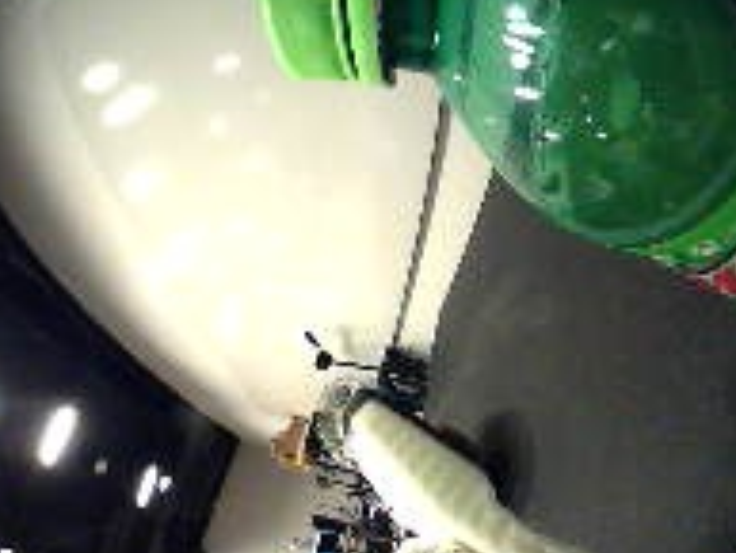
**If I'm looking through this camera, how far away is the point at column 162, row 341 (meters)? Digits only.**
2.193

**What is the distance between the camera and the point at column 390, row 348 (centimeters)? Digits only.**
142.4

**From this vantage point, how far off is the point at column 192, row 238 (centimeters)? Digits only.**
115.7

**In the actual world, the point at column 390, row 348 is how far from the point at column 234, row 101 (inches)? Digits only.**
47.8

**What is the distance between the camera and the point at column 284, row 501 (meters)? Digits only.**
4.600

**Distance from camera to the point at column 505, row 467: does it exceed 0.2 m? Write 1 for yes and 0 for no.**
1

